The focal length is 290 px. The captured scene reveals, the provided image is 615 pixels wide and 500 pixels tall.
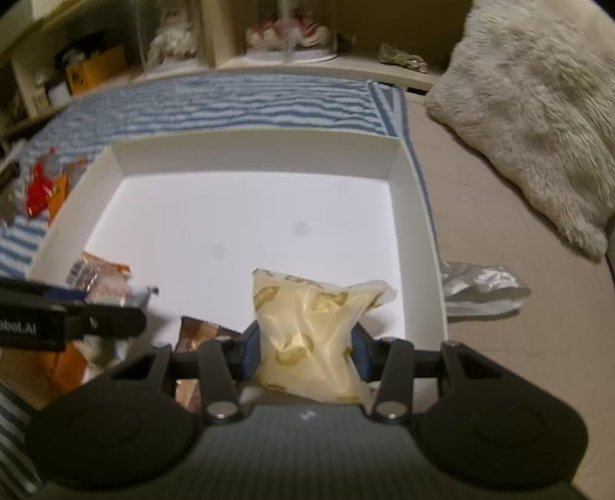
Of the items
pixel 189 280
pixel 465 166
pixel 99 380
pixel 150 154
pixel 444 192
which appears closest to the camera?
pixel 99 380

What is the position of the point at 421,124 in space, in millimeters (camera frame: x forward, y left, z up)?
(368, -171, 205)

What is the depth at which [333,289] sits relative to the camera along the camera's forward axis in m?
0.144

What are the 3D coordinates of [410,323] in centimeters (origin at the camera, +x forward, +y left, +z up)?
(18.7, -7.1, -4.3)

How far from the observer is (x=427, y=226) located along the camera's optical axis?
180 millimetres

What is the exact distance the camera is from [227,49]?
44.3 centimetres

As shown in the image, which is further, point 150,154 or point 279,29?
point 279,29

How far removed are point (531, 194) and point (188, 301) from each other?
396 mm

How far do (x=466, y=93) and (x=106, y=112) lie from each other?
0.596 meters

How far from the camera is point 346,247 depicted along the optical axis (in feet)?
0.754

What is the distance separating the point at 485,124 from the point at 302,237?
0.969 ft

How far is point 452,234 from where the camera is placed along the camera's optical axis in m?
0.258

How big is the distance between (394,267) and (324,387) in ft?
0.423

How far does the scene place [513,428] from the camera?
0.041 meters

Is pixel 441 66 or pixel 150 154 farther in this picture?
pixel 441 66

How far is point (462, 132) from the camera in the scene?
1.094ft

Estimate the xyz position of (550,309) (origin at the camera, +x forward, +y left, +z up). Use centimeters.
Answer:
(21.3, -25.2, -5.0)

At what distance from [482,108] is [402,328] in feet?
1.025

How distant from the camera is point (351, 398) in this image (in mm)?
117

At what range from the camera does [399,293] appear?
208 millimetres

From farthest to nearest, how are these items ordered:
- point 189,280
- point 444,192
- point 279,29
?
point 279,29
point 444,192
point 189,280

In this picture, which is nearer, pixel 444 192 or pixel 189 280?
pixel 189 280

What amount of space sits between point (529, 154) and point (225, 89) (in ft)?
1.479
